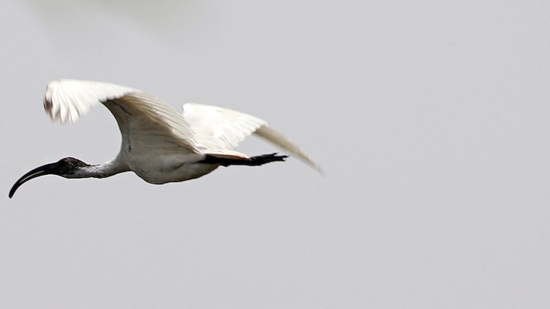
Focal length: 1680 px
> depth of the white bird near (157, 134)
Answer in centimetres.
447.6 centimetres
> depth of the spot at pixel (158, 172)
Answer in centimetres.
454.6 centimetres
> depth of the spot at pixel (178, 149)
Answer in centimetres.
449.6 centimetres
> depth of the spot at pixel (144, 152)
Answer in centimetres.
455.1 centimetres
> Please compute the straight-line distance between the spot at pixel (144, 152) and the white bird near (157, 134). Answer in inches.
3.8 inches
